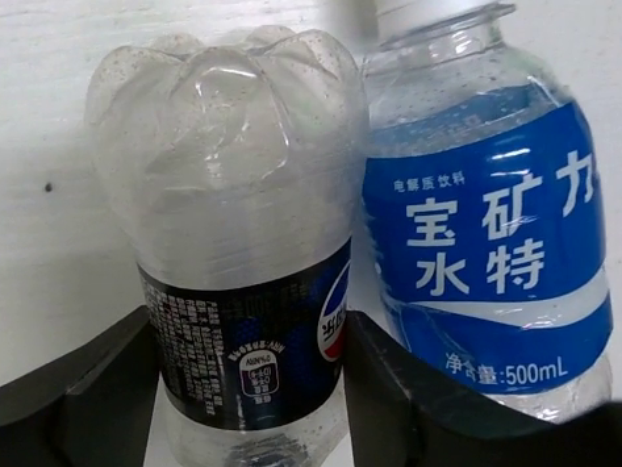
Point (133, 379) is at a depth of 4.4 inches.
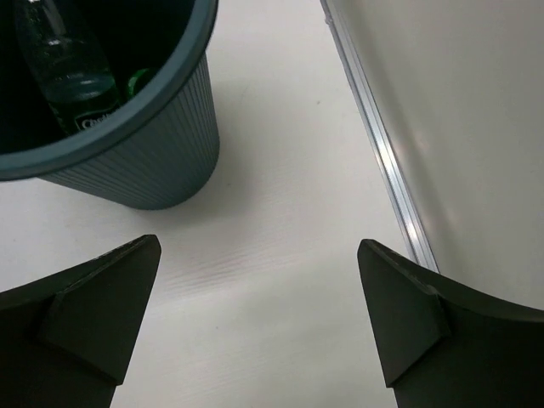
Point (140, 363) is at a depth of 14.8 inches.
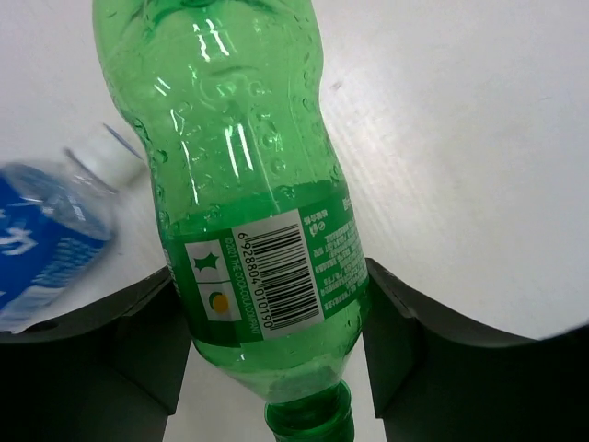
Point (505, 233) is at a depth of 8.7 inches.
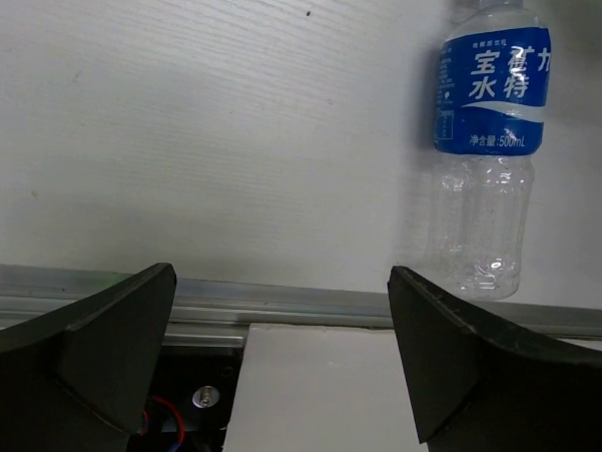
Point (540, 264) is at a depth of 13.9 inches.
